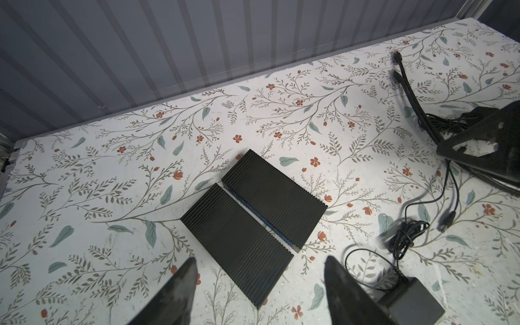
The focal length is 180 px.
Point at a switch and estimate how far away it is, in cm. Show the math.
Pixel: (274, 199)
Edge pixels: (237, 162), (313, 229)
Apparent span = √((313 − 237)² + (229 − 162)²) = 101 px
Actual span ≈ 13.7 cm
Distance = focal length × actual span ÷ apparent span = 180 × 13.7 ÷ 101 = 24.4 cm
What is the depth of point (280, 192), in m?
0.255
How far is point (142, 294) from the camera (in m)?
0.226
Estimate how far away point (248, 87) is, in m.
0.403
